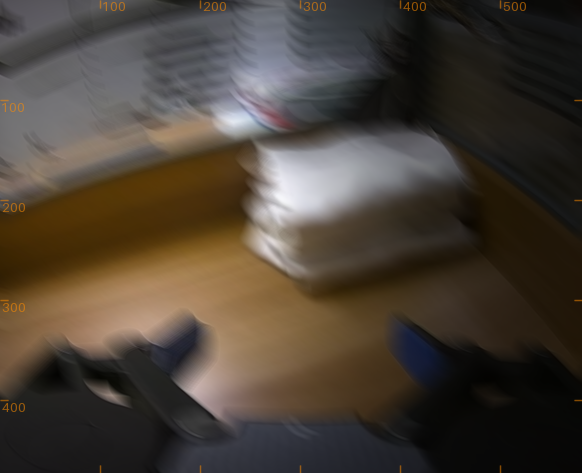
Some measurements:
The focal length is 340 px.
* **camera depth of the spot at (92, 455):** 4.3 cm
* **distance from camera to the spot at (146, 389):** 6.7 cm
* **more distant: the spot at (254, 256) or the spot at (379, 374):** the spot at (254, 256)
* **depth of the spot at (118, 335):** 44.1 cm
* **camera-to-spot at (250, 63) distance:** 46.7 cm
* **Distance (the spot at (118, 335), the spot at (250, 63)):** 43.6 cm
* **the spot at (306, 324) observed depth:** 45.1 cm
